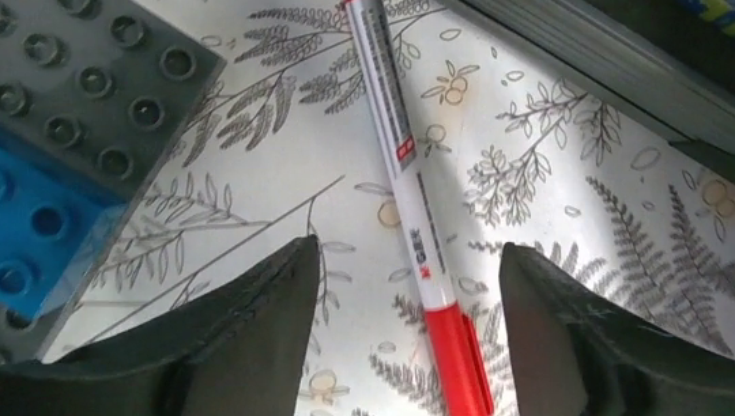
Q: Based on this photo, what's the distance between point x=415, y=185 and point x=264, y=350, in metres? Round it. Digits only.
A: 0.08
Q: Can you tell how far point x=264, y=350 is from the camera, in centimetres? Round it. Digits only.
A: 11
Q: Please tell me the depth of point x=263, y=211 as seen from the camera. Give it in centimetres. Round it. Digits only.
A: 18
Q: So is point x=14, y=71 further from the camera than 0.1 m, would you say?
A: yes
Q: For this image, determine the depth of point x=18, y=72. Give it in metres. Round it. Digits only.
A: 0.16
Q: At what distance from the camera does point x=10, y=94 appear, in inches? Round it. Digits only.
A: 6
